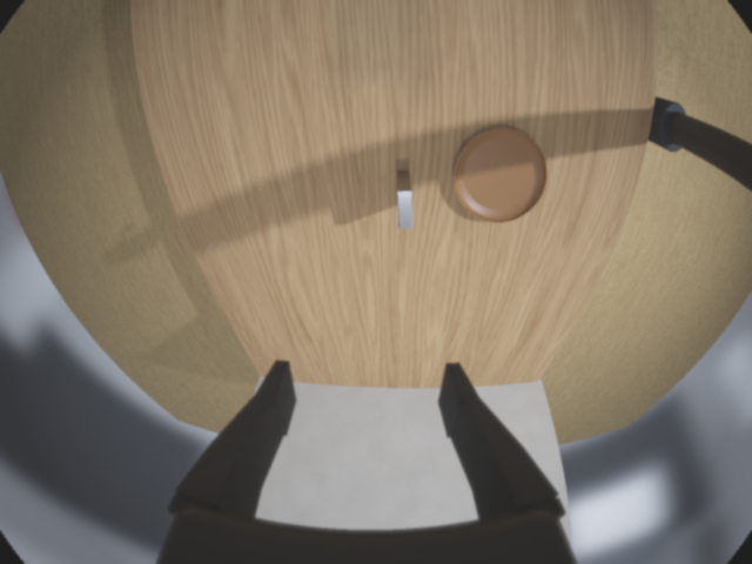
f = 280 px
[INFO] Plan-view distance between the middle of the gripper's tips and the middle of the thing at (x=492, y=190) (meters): 0.16
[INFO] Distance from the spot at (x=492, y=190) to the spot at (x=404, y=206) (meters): 0.15
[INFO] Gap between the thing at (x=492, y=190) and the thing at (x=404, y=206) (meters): 0.06
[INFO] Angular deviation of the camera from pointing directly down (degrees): 40
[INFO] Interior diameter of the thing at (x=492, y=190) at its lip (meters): 0.14
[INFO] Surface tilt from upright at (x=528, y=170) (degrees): 89
